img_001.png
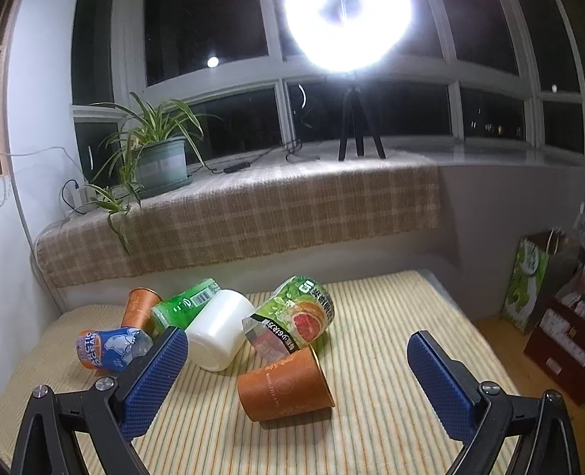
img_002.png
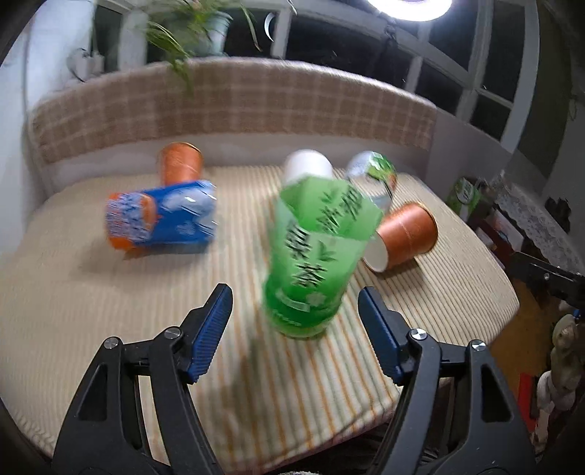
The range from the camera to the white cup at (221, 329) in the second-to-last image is 0.300 metres.
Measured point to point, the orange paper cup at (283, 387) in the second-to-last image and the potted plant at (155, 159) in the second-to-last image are 0.525 metres apart.
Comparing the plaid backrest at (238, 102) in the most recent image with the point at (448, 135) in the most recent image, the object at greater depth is the point at (448, 135) in the most recent image.
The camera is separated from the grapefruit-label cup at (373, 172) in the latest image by 0.272 metres.
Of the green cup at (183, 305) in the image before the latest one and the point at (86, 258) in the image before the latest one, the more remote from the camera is the point at (86, 258) in the image before the latest one.
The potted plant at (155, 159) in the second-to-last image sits 0.515 metres from the camera.
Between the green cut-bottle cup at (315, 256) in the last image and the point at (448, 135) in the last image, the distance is 0.663 metres.
